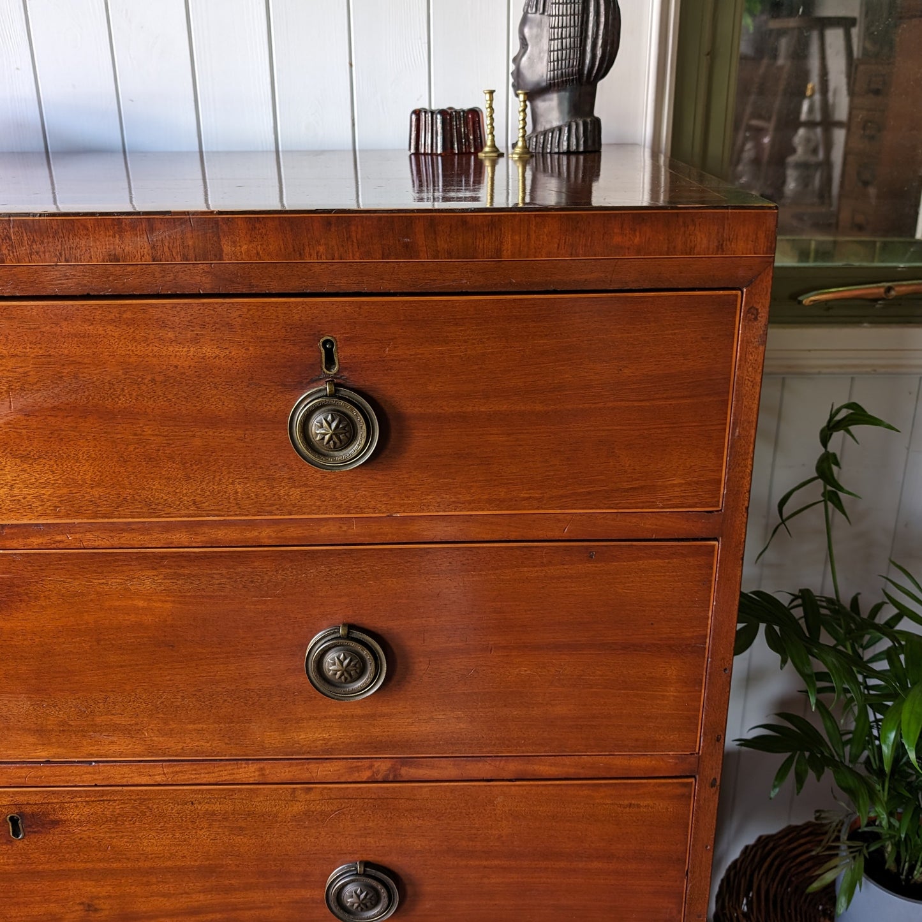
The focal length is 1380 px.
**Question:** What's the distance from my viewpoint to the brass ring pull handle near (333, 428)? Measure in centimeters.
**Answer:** 100.5cm

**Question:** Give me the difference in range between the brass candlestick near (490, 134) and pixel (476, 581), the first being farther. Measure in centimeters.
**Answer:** 17.0cm

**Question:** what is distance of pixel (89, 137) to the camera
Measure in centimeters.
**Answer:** 143.3cm

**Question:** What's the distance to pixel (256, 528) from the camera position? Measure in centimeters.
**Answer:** 104.8cm

